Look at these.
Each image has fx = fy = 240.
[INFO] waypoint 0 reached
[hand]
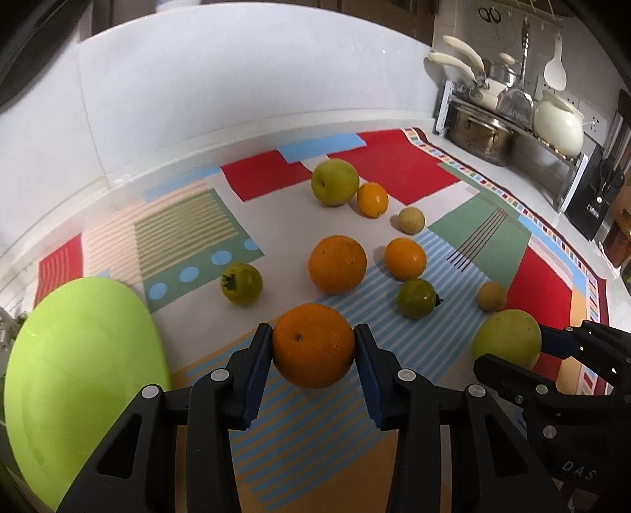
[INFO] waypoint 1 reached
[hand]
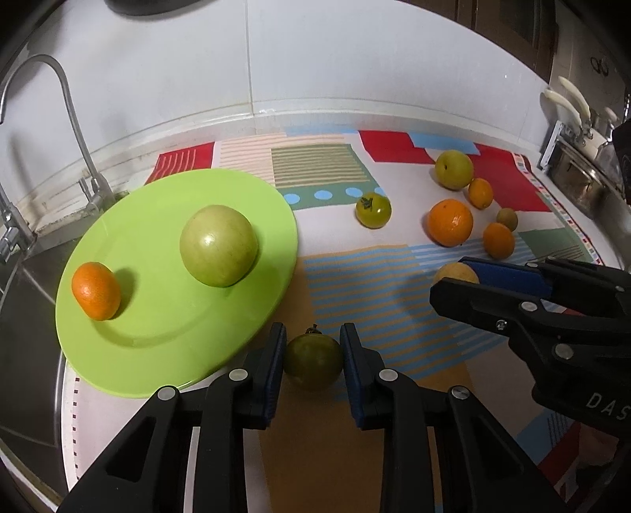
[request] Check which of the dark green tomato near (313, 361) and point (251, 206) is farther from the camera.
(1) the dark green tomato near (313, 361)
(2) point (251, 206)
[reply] (2) point (251, 206)
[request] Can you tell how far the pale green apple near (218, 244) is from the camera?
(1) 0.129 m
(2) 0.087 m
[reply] (1) 0.129 m
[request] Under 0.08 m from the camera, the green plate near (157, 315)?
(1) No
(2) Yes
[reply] (1) No
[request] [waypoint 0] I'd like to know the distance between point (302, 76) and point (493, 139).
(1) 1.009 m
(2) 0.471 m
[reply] (2) 0.471 m
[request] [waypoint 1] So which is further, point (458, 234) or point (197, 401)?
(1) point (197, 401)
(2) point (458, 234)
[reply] (2) point (458, 234)
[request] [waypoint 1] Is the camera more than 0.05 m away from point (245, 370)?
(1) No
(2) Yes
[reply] (2) Yes
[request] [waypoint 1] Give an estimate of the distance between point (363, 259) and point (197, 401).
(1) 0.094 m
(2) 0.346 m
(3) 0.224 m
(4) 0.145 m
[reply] (4) 0.145 m
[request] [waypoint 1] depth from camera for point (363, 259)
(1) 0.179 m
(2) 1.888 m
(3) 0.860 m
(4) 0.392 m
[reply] (1) 0.179 m
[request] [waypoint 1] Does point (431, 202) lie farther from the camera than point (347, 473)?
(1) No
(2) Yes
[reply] (2) Yes
